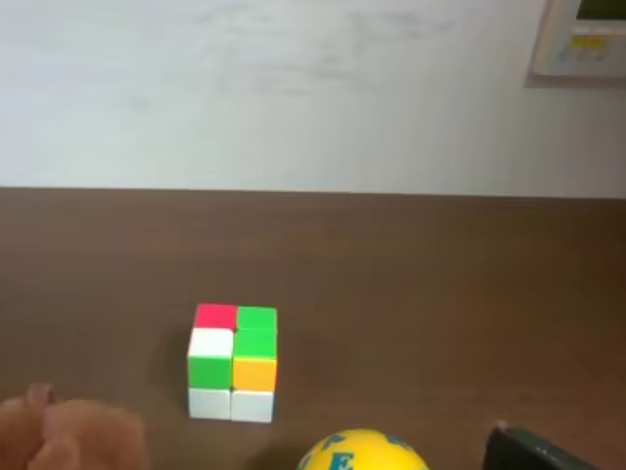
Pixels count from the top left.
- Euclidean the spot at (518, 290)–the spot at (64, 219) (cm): 42.5
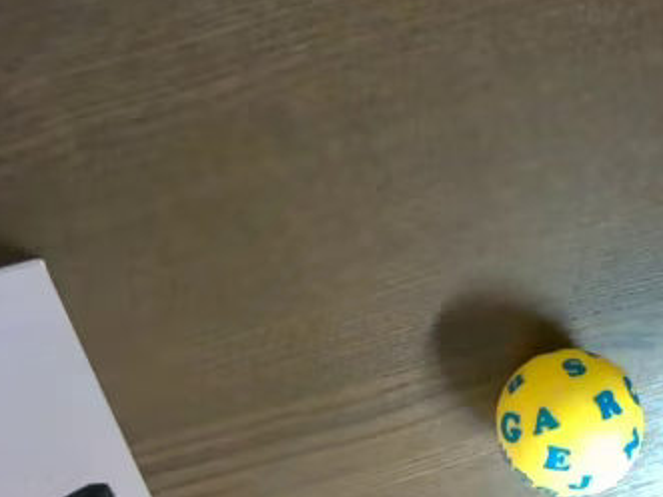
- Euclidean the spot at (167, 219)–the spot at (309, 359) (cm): 9.2
